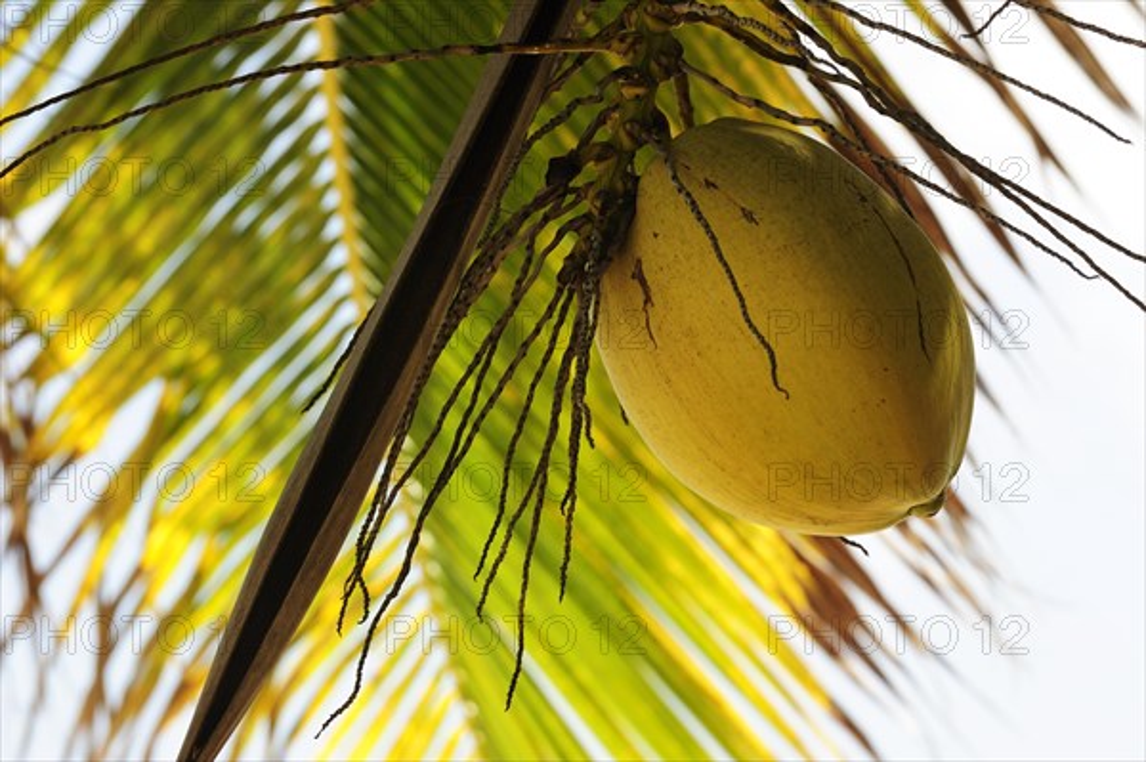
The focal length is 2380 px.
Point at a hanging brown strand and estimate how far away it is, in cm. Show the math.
Pixel: (885, 163)
Edges: (686, 63), (1095, 277)
Apparent size = √((1095 − 686)² + (277 − 63)²) = 462 px
Physical size ≈ 23.6 cm
Depth = focal length × physical size / apparent size = 2380 × 23.6 / 462 = 121.6 cm
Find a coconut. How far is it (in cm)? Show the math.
Pixel: (785, 337)
Edges: (671, 146), (904, 516)
Apparent size = √((904 − 671)² + (516 − 146)²) = 437 px
Physical size ≈ 23.4 cm
Depth = focal length × physical size / apparent size = 2380 × 23.4 / 437 = 127.4 cm
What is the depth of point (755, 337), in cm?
124.1
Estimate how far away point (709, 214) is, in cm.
127.4
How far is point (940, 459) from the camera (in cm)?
131.4
